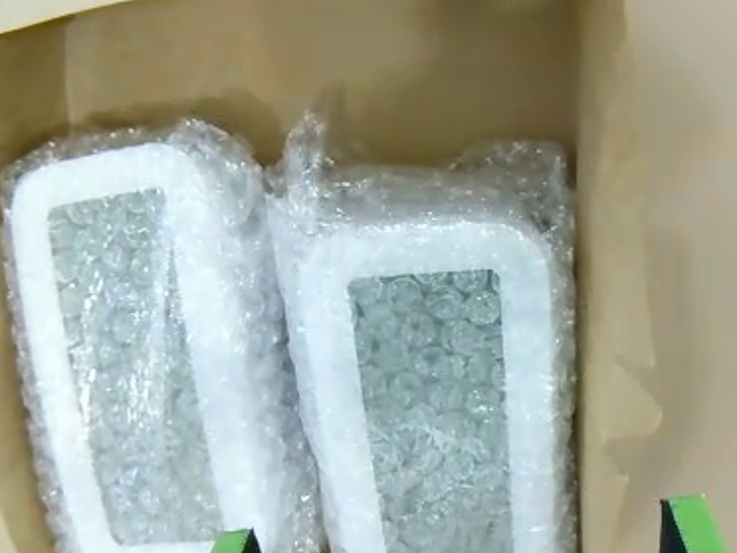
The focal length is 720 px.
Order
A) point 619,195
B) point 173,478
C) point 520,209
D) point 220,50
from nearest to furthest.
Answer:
1. point 619,195
2. point 520,209
3. point 173,478
4. point 220,50

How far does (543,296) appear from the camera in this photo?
0.184m

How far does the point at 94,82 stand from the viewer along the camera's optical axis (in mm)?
243

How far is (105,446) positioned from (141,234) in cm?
6.5

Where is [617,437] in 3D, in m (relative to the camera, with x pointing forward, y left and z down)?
(0.170, -0.062, 0.040)

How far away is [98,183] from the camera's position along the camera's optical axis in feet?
0.651

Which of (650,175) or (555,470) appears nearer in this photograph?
(555,470)

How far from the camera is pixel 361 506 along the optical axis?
0.211 m

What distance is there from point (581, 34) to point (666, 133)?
4.7 centimetres

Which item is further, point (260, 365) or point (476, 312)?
point (260, 365)

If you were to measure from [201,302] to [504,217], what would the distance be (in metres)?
0.087

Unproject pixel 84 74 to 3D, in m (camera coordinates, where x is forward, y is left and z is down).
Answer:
(0.242, 0.104, -0.074)

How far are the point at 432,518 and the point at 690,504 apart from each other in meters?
0.097

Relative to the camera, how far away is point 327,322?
0.645 feet

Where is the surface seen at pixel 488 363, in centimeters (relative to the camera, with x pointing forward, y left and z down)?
(19.2, -3.2, 2.3)

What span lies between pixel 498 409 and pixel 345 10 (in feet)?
0.441

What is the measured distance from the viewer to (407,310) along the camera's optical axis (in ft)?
0.629

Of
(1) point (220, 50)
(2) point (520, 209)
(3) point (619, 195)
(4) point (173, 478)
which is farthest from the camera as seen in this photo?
(1) point (220, 50)

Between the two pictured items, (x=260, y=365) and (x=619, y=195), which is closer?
(x=619, y=195)

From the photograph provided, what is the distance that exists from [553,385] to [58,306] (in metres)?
0.145

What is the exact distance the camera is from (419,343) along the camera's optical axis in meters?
0.194

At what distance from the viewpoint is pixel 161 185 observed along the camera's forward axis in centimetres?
19.8

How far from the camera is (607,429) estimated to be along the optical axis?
170 mm
